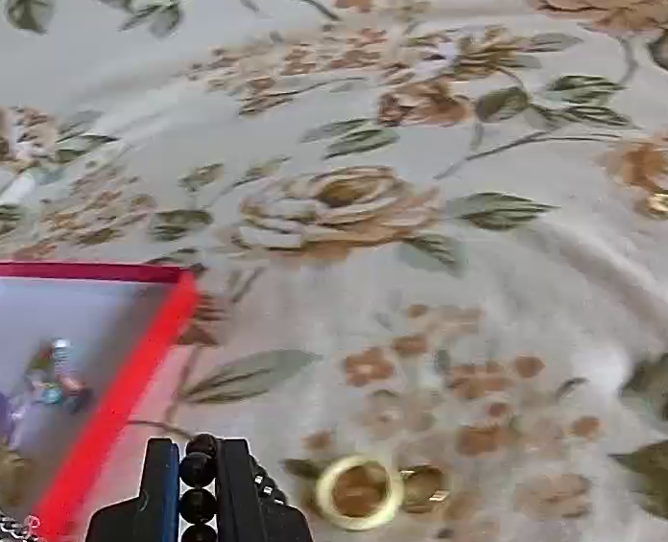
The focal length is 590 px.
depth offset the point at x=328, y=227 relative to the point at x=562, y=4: -126 mm
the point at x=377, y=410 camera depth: 278 mm
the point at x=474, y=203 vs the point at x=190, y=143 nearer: The point at x=474, y=203
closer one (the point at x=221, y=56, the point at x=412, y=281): The point at x=412, y=281
